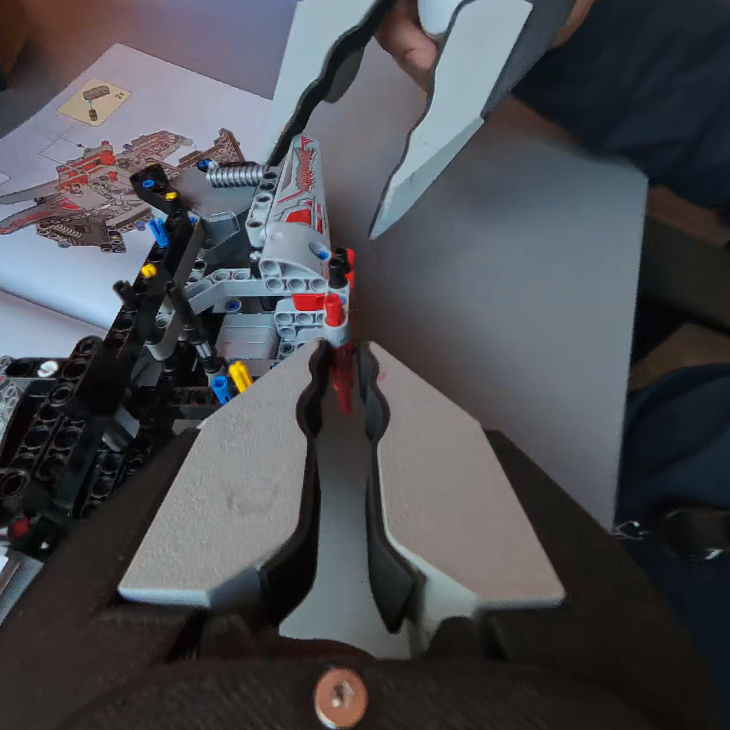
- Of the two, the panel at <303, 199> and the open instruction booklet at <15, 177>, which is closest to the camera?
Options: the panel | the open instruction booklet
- the panel
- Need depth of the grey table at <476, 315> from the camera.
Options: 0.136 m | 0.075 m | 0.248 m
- 0.248 m
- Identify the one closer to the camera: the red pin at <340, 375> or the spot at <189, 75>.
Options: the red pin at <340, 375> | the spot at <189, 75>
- the red pin at <340, 375>
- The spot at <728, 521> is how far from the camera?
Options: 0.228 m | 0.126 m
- 0.228 m
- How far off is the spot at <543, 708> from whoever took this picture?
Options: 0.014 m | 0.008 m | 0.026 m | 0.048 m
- 0.048 m
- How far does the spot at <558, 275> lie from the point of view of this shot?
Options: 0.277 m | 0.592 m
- 0.277 m
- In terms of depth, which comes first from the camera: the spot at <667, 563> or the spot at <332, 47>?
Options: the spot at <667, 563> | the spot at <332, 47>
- the spot at <332, 47>
